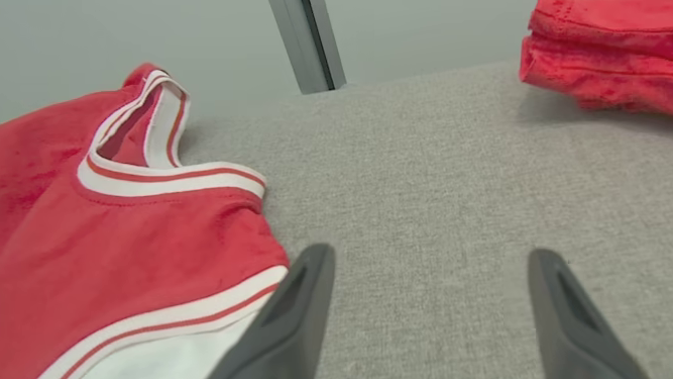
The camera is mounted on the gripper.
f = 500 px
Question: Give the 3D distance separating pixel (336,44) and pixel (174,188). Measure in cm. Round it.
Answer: 47

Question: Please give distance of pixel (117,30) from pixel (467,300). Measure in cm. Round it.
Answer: 65

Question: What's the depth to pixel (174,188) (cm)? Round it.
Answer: 24

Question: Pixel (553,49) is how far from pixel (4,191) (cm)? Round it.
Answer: 28

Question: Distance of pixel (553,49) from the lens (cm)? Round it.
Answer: 24

